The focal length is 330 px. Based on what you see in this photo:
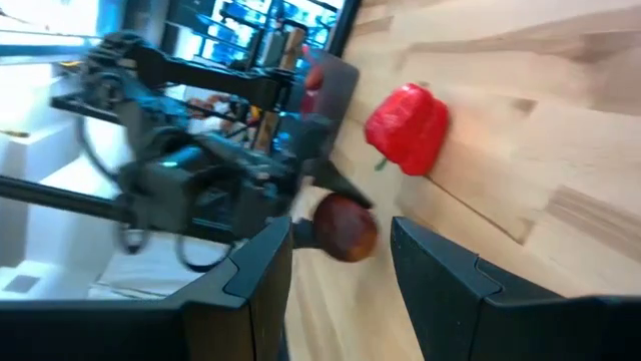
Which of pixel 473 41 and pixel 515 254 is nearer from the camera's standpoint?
pixel 515 254

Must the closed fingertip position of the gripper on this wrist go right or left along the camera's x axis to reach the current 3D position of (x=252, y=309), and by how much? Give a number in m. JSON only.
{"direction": "left", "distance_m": 0.023}

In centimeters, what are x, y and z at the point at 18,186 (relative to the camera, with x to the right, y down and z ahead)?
(-58.7, 1.0, 63.1)

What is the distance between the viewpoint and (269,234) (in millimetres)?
91

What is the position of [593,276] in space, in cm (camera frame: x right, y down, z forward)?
(14.2, 4.9, 16.8)

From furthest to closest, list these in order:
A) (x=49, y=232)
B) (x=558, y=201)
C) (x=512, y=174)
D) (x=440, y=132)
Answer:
(x=49, y=232), (x=440, y=132), (x=512, y=174), (x=558, y=201)

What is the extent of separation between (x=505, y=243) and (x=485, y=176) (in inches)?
2.11

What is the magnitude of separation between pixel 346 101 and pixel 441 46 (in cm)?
24.0

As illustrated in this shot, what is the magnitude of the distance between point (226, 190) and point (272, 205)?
71 millimetres

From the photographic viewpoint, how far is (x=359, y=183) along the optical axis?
451 mm

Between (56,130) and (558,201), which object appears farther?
(56,130)

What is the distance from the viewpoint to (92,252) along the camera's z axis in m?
3.706

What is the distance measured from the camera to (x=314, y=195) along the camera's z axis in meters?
0.628

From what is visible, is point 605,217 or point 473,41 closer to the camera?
point 605,217

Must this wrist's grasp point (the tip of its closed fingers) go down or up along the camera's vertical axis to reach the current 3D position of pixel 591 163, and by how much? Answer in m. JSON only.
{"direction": "up", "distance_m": 0.028}

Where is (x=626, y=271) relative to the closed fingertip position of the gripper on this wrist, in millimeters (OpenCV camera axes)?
(138, 25, 47)

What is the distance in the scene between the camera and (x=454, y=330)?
6.8cm

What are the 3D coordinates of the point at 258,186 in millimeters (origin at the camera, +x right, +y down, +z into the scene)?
(-55, 4, 295)

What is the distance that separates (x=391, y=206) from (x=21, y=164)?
414.2 centimetres

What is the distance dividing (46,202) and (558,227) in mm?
822

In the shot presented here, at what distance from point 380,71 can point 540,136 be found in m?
0.301

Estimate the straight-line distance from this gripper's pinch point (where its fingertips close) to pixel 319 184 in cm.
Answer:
22.7

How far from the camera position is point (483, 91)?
0.274m

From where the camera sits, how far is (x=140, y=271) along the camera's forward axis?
3278 mm

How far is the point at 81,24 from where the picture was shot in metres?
3.609

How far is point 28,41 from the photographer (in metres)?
2.949

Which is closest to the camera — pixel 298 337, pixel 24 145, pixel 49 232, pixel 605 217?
pixel 605 217
